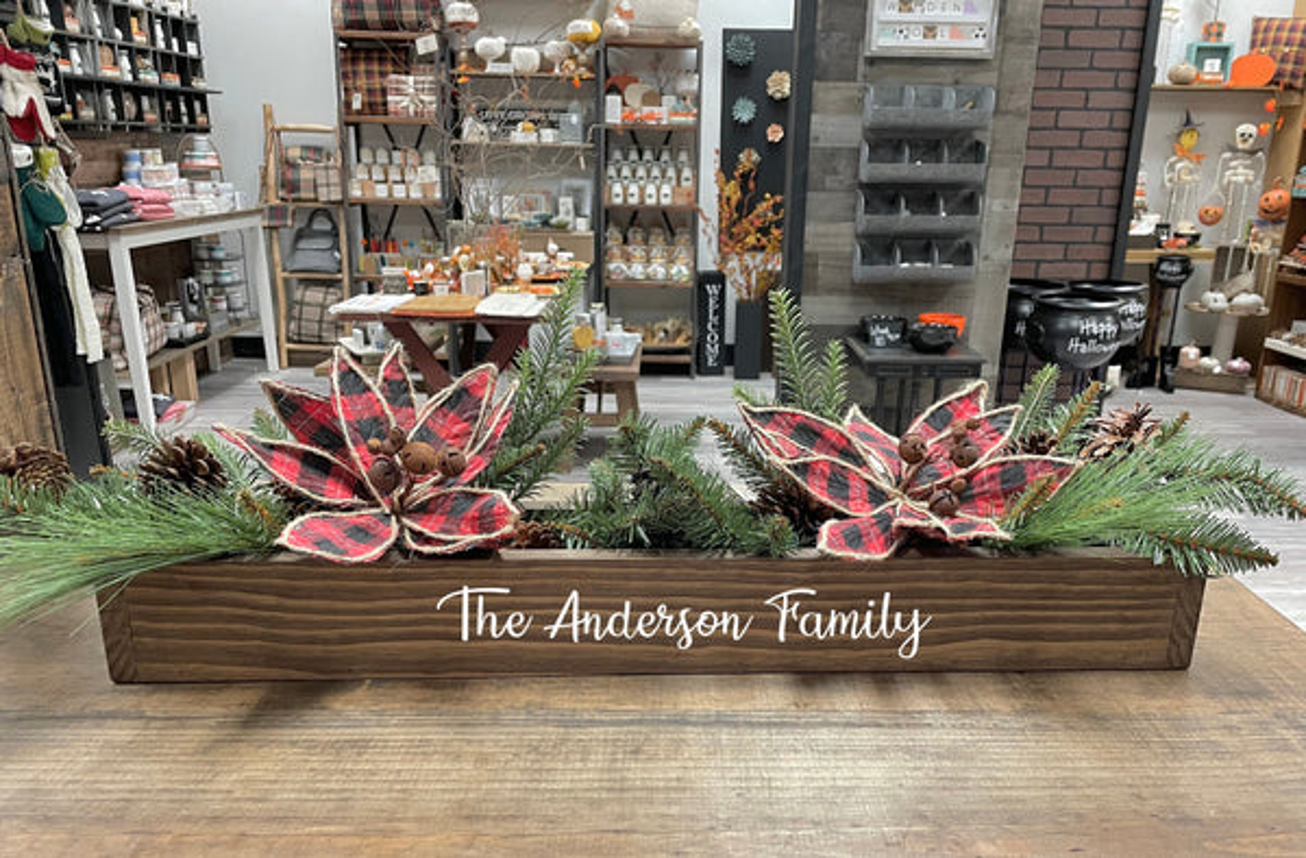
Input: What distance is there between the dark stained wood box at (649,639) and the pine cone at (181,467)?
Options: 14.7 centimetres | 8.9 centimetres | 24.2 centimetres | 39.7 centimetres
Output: 39.7 centimetres
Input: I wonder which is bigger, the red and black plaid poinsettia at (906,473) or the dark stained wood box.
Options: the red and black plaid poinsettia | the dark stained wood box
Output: the dark stained wood box
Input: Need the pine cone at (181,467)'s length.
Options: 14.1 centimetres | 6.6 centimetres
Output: 6.6 centimetres
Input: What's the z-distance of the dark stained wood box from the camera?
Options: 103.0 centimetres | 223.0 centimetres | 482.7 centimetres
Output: 103.0 centimetres
